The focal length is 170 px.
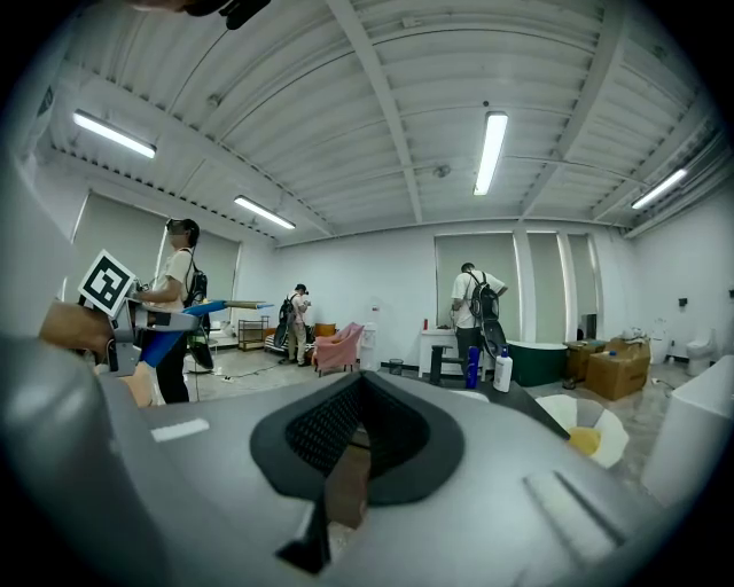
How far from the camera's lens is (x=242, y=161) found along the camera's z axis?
1599 millimetres

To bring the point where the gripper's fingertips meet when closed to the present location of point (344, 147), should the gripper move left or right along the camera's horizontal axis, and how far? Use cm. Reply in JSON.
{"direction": "left", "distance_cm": 21.3}

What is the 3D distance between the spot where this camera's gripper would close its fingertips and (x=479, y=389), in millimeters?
793

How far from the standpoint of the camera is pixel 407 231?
126.70 inches

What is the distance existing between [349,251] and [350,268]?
38.3 centimetres

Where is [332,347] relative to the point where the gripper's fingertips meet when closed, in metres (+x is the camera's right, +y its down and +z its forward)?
(-0.423, 0.724, 2.085)

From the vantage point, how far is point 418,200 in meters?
2.319

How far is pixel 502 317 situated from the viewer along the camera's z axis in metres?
2.482

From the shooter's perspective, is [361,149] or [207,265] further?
[207,265]

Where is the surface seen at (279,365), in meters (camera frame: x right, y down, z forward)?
(-1.474, 1.318, 2.678)

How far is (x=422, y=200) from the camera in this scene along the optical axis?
252.4cm

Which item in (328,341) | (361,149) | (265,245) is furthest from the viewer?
(265,245)

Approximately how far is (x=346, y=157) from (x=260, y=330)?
391.5 cm

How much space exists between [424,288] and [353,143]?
2411mm

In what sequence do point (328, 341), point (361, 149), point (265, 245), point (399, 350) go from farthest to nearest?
point (265, 245) > point (399, 350) > point (328, 341) > point (361, 149)

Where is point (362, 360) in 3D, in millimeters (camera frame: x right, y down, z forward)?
(-30, 1204, 2783)

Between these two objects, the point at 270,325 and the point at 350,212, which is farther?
the point at 270,325

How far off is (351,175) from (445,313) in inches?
102.74

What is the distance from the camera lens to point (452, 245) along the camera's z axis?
2.942 m

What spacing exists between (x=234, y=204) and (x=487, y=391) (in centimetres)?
397.8

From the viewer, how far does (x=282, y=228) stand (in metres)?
3.638

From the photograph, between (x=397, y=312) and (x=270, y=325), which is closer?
(x=397, y=312)

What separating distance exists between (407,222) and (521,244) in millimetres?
2106

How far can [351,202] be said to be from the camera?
2.687m

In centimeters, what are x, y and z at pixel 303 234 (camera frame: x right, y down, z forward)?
(-146.1, -129.9, 390.4)

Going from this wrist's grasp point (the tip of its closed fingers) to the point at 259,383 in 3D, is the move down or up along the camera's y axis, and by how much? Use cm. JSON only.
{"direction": "down", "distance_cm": 117.5}

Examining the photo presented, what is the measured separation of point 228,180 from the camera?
188.9cm
